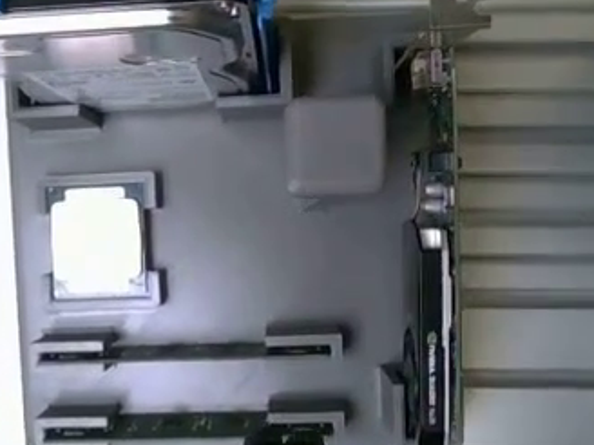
lens-to-ram seen at (x=194, y=420) distance (cm): 34
pixel of the drive: (x=105, y=40)
square chip (x, y): (x=98, y=241)
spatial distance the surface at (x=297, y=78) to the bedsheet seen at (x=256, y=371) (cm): can't see any bedsheet
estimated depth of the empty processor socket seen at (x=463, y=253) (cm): not in the image
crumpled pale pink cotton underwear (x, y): crumpled pale pink cotton underwear not visible
